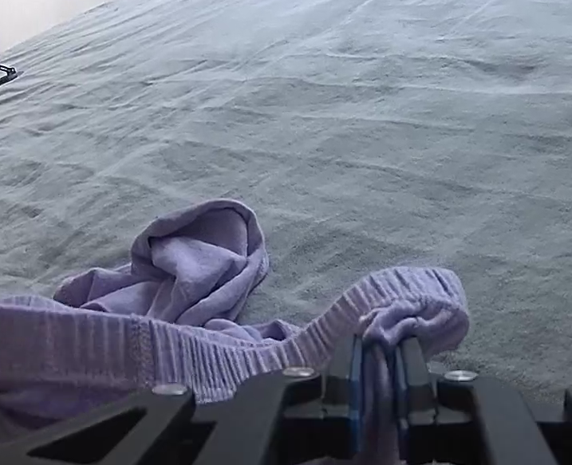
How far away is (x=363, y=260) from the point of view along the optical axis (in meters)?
0.274

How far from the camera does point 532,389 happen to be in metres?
0.185

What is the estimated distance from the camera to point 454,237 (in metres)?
0.268

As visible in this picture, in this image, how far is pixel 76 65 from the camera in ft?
2.832

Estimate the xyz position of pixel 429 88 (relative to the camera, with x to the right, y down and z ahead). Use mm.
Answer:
(107, -108, 429)

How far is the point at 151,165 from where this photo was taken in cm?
44.5

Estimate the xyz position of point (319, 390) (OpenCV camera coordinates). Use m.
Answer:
(0.005, 0.028, 0.103)

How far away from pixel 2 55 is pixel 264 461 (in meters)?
1.475

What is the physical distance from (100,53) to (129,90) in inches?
11.58

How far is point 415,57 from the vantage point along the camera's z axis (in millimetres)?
497

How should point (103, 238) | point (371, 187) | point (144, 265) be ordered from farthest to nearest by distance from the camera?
point (103, 238)
point (371, 187)
point (144, 265)

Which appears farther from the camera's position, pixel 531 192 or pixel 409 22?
pixel 409 22

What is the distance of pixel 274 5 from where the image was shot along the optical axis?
2.782 feet

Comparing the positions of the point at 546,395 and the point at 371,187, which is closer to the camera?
the point at 546,395

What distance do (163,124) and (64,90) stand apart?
310mm

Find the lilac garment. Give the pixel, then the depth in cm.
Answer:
(204, 265), 26.6 cm

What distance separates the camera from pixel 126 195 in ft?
1.361

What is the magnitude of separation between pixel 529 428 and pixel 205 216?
227 mm
